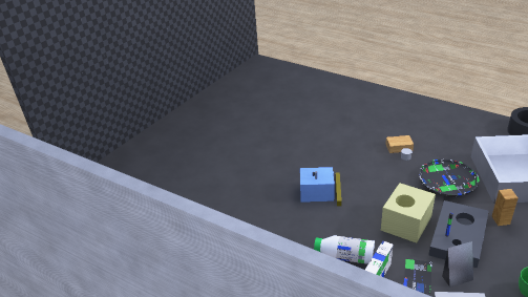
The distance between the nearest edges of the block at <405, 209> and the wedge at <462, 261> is 103 millimeters.
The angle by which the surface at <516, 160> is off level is 1 deg.
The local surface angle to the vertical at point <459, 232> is 90 deg.
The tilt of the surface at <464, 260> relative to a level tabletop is 69 deg.
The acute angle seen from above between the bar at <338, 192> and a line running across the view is 86 deg.
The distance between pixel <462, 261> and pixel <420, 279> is 91 millimeters.
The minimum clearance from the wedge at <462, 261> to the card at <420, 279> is 21 millimeters.
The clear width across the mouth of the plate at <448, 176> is 138 millimeters.
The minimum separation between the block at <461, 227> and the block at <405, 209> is 19 millimeters.
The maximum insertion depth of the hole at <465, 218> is 16 millimeters.
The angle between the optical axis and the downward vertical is 55 deg.
